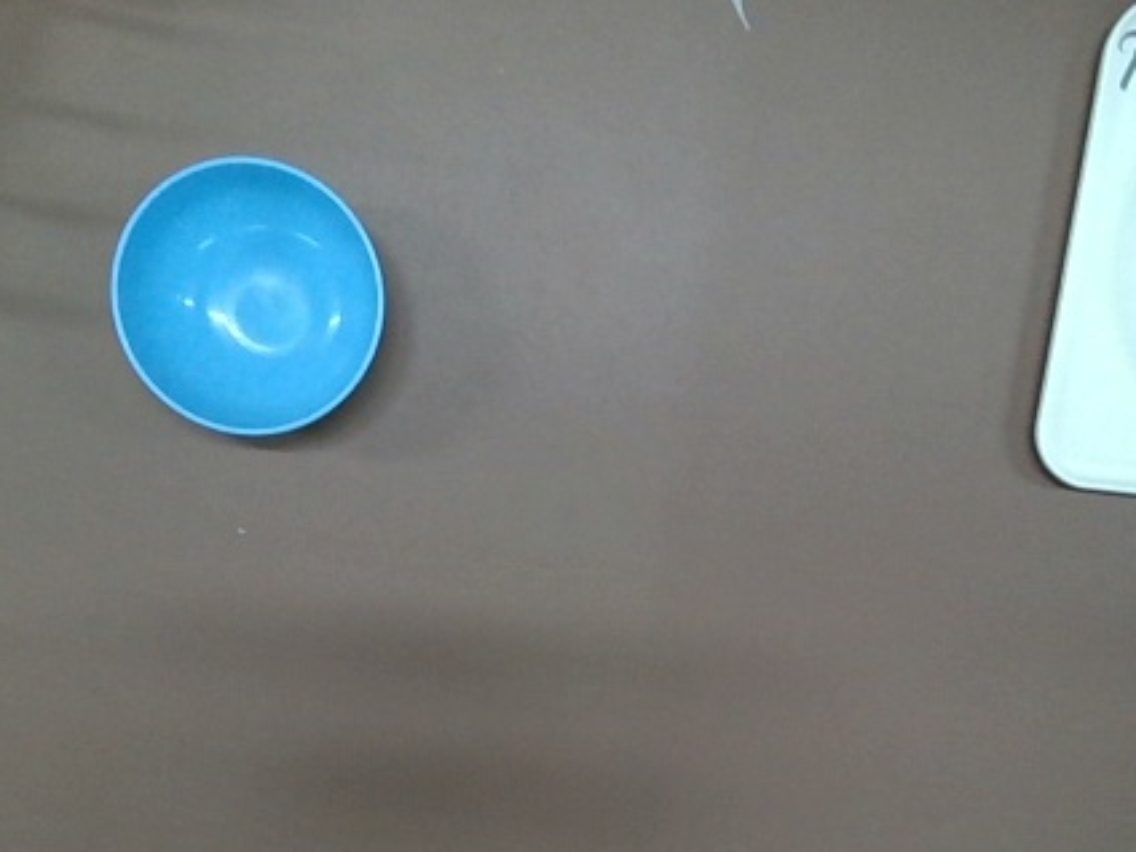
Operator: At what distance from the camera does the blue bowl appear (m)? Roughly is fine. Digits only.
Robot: 0.55
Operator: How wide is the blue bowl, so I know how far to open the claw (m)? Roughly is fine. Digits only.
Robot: 0.13
